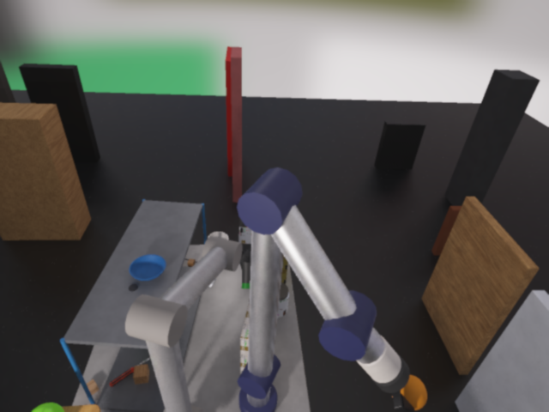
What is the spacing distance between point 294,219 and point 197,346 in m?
0.720

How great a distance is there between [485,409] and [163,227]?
5.433ft

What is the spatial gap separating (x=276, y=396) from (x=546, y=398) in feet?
3.507

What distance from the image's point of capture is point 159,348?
0.619 m

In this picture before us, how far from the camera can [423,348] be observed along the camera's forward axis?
2.149 metres

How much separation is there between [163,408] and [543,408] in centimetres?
135.4

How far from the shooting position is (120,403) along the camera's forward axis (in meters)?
0.950

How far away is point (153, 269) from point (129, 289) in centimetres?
7.9

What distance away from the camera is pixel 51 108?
2322 millimetres

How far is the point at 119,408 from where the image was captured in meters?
0.939

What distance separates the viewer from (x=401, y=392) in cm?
67.7

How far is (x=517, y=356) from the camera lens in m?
1.470

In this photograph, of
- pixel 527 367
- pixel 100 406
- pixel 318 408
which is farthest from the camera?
pixel 318 408

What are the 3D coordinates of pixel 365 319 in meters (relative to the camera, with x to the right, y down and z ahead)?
(0.148, 0.184, 0.593)

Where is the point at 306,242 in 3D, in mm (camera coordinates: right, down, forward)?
(51, 57, 574)

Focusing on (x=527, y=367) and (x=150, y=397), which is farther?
(x=527, y=367)

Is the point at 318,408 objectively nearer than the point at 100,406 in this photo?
No

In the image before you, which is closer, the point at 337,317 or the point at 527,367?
the point at 337,317

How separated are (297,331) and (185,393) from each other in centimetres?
48.8

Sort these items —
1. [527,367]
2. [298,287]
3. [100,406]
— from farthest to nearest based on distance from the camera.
[298,287] → [527,367] → [100,406]

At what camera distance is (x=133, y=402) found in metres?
0.955

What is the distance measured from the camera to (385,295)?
246.3 centimetres

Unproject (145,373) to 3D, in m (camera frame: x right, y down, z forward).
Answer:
(-0.347, 0.451, 0.983)
